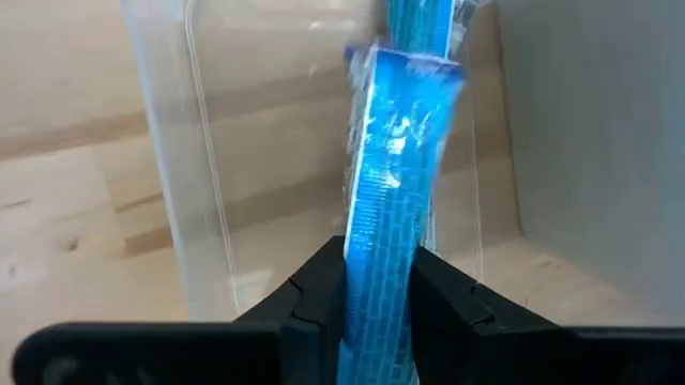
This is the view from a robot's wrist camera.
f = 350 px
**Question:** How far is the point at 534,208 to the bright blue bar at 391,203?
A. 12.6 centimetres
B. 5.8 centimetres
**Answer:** A. 12.6 centimetres

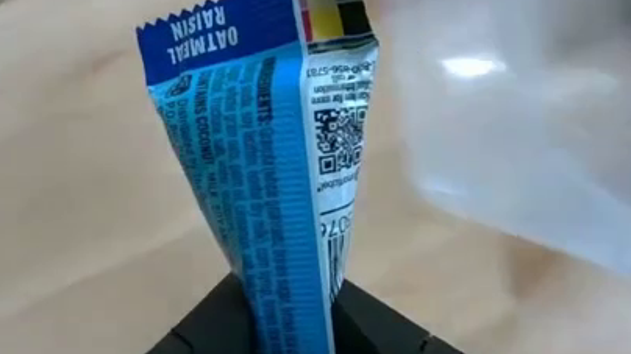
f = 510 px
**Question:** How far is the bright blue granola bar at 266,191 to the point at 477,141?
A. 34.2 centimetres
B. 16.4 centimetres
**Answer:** B. 16.4 centimetres

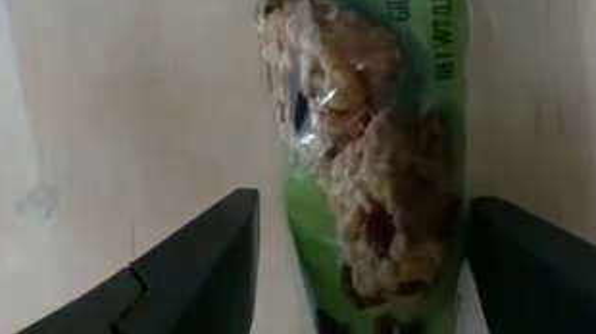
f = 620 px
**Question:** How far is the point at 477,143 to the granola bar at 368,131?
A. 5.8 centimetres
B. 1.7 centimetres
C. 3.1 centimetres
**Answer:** C. 3.1 centimetres

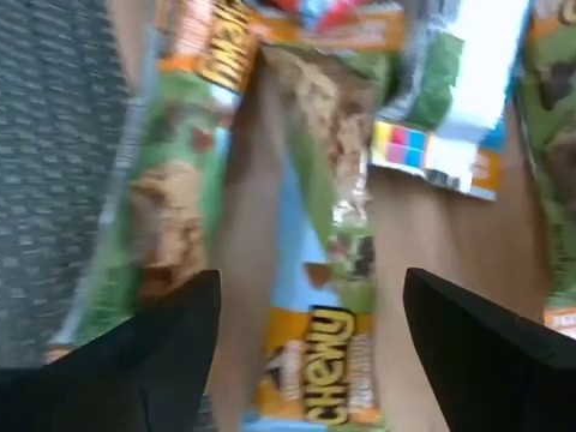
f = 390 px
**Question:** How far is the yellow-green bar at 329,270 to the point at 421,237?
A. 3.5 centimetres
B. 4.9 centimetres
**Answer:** A. 3.5 centimetres

